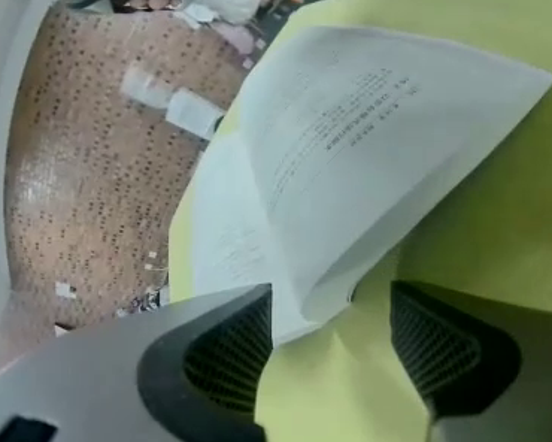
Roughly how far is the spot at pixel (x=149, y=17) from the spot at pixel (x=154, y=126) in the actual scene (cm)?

108.6 cm.

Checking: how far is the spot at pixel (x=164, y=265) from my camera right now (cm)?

339.9 cm.

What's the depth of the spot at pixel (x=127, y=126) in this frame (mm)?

2140 mm.

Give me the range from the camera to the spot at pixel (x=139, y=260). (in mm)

3191 mm.

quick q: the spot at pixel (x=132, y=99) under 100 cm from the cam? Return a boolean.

False

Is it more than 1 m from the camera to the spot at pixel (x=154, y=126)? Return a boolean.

True

